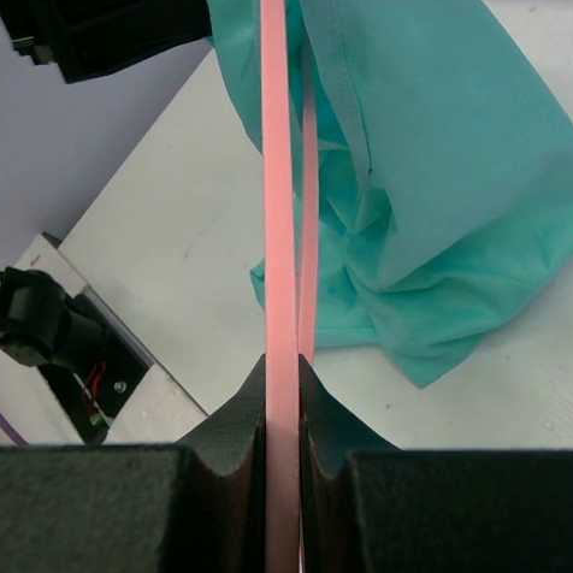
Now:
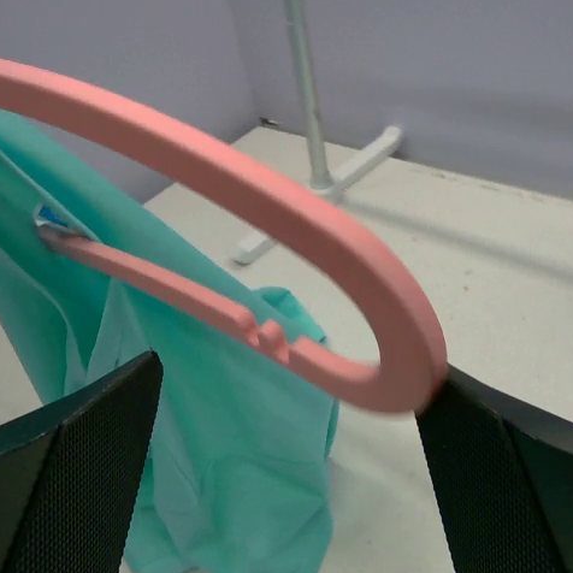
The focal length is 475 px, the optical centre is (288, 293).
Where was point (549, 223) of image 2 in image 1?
out of view
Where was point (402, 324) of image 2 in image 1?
moved
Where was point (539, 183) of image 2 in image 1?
out of view
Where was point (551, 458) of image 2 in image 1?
on the gripper
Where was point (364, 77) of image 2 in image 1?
out of view
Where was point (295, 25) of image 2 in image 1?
out of view
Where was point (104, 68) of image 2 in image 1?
out of view
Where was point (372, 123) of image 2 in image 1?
out of view
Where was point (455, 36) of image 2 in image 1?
out of view
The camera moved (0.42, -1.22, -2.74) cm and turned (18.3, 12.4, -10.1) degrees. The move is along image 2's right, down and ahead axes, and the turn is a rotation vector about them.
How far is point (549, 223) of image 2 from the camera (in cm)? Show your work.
In image 1: out of view, so can't triangulate
Estimated depth ≈ 59.4 cm
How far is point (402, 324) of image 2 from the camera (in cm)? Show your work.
In image 1: it moved, so can't triangulate
Estimated depth ≈ 11.2 cm
